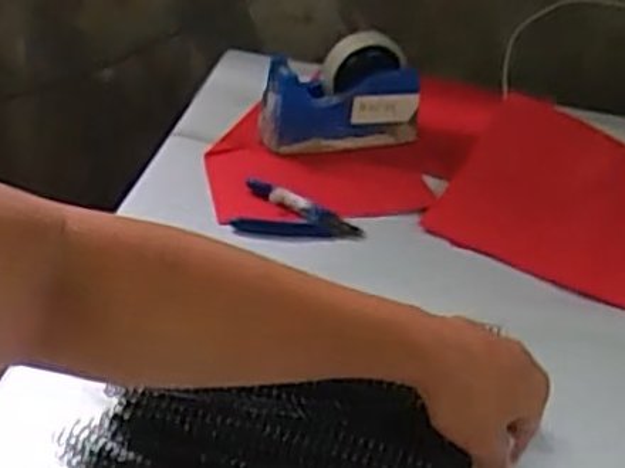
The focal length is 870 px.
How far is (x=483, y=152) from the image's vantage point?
873mm

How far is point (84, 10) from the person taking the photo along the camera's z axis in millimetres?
1191

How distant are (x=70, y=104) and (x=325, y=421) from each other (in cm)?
89.4

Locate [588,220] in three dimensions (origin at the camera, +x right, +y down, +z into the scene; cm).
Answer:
(26.3, -1.3, 84.0)

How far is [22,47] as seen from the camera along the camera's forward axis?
125.4 centimetres

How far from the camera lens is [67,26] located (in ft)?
3.97

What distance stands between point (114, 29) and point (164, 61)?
0.264ft

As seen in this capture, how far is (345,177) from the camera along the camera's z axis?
87.6 centimetres

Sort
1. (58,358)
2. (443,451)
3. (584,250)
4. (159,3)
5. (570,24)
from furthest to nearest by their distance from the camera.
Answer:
(159,3)
(570,24)
(584,250)
(443,451)
(58,358)

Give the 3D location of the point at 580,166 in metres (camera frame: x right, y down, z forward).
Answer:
(0.263, -0.066, 0.866)

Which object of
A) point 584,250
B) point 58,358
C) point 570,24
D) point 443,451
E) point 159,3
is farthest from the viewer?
point 159,3

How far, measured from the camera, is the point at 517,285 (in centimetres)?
76.2

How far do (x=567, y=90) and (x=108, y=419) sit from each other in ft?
2.55

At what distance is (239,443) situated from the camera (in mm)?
527

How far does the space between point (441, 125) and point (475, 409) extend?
0.53m

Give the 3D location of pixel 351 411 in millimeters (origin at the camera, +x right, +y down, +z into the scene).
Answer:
(24, 110, 541)

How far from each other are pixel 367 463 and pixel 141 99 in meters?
0.86

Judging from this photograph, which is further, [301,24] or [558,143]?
[301,24]

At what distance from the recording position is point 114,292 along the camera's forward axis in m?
0.38

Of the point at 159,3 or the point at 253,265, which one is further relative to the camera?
the point at 159,3

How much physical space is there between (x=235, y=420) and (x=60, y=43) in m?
0.85

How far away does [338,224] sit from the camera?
804 mm

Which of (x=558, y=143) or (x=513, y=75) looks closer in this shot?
(x=558, y=143)
